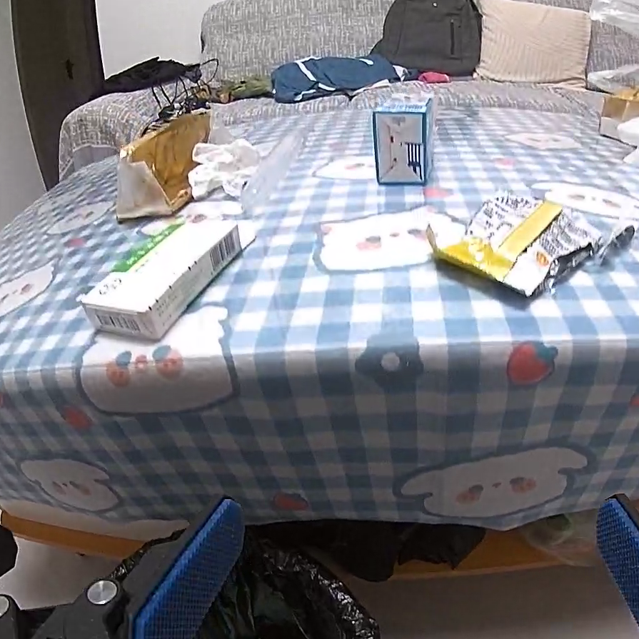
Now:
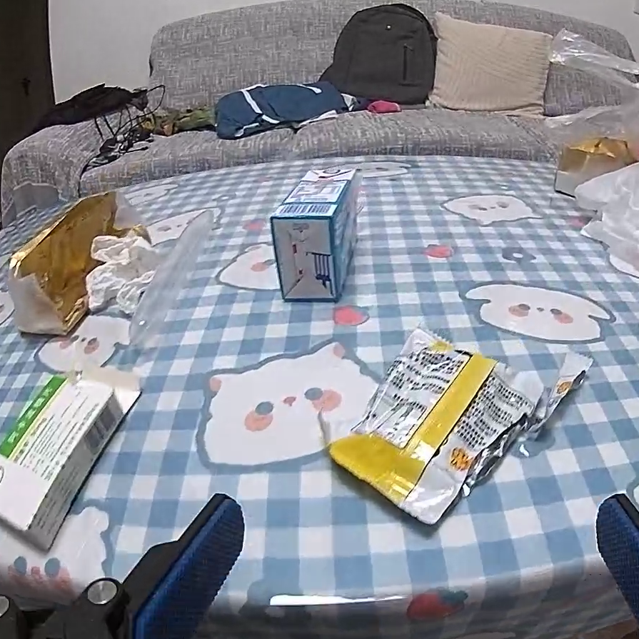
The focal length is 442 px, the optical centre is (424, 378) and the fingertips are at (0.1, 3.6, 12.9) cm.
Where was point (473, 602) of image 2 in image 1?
[562, 363]
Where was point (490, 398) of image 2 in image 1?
[562, 228]
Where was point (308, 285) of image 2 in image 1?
[401, 171]
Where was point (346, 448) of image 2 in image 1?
[451, 249]
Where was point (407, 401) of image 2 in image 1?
[497, 223]
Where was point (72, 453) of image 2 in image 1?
[198, 260]
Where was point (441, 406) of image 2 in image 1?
[524, 225]
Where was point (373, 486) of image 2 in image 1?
[475, 271]
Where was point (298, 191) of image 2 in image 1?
[390, 102]
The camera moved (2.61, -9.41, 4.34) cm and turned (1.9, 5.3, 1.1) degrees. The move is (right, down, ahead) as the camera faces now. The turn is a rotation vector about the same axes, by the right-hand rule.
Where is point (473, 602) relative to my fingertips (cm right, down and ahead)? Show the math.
In image 1: (562, 363)
Lens distortion: too large to triangulate
Estimated depth ≈ 16.4 cm
Right of the camera ≈ 2.0 cm
Down from the camera ≈ 9.2 cm
Offset = (right, down, depth) - fingertips = (2.0, 9.2, 16.4) - (0.1, 3.6, 12.9) = (1.9, 5.6, 3.5) cm
Between the fingers? no
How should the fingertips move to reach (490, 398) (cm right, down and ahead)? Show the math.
In image 1: (562, 228)
Lens distortion: too large to triangulate
Estimated depth ≈ 21.4 cm
Right of the camera = (x - centre x) × depth / focal length = (490 - 424) × 21.4 / 442 = 3.2 cm
Down from the camera = (y - centre y) × depth / focal length = (398 - 378) × 21.4 / 442 = 1.0 cm
Offset = (right, down, depth) - fingertips = (3.2, 1.0, 21.4) - (0.1, 3.6, 12.9) = (3.1, -2.6, 8.5) cm
Between the fingers? no
